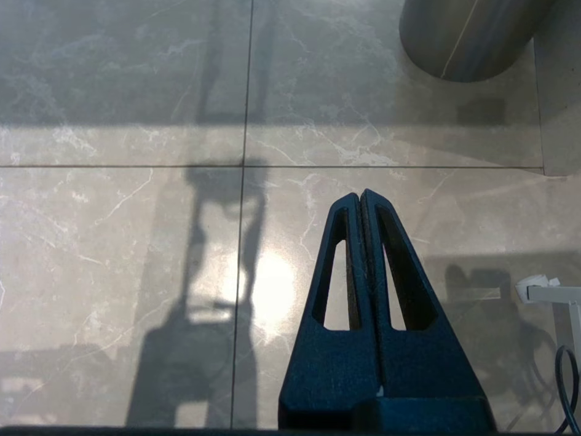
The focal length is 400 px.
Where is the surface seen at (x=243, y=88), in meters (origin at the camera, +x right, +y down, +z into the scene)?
(-0.081, -0.221, 0.692)

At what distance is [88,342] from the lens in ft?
2.138

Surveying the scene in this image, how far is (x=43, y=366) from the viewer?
2.146ft

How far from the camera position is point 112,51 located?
0.732 metres

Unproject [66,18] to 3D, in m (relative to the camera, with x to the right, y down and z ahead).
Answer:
(-0.401, -0.359, 0.754)

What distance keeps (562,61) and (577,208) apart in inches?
8.79

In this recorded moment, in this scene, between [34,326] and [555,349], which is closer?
[555,349]

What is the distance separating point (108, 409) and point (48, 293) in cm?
21.0

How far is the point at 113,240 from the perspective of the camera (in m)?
0.675

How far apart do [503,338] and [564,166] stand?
0.890ft

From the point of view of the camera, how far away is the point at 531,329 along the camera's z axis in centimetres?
55.9

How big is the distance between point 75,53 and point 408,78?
58.7 cm

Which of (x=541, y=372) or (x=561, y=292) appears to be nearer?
(x=561, y=292)

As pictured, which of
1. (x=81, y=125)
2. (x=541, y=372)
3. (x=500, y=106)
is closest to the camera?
(x=541, y=372)

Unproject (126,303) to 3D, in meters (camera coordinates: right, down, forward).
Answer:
(-0.260, 0.136, 0.654)

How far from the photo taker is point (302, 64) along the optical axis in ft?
2.256

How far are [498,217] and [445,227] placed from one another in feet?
0.281

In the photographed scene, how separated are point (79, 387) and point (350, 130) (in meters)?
0.590

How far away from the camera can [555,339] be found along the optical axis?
21.67 inches

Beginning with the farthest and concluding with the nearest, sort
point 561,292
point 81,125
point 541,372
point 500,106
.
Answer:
1. point 81,125
2. point 500,106
3. point 541,372
4. point 561,292

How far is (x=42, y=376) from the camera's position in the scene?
0.652 m

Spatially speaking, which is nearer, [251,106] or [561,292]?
[561,292]

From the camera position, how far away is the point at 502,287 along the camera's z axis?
0.575 metres
